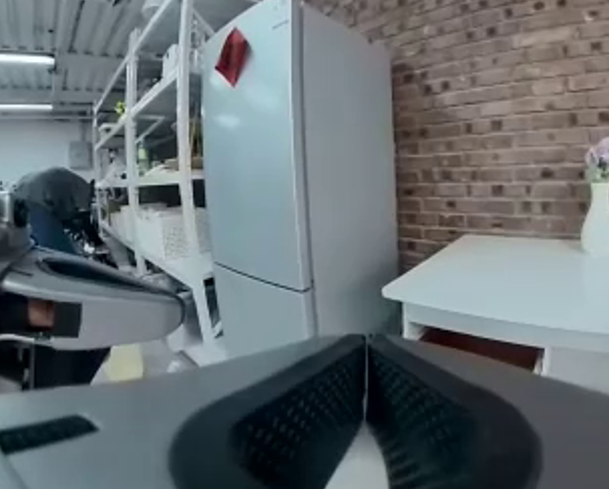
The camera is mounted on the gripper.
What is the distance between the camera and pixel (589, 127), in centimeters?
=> about 64.0 centimeters
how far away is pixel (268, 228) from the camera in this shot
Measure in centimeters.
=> about 90.4 centimeters
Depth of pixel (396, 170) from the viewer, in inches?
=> about 47.9 inches
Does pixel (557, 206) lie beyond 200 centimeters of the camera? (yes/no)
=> no
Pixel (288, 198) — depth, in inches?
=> about 32.1 inches
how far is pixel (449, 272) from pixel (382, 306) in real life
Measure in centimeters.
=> about 53.1 centimeters
